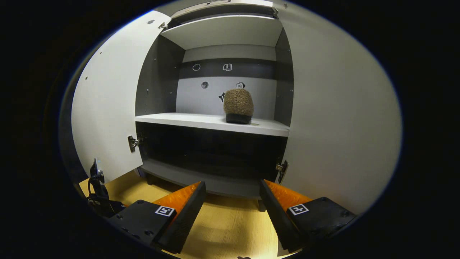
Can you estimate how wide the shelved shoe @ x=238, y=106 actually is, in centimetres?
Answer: 7.0cm.
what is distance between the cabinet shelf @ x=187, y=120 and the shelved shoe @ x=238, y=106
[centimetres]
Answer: 13.2cm.
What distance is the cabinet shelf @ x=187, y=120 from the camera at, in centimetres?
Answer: 27.1cm.
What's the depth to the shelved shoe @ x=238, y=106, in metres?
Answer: 0.243m.
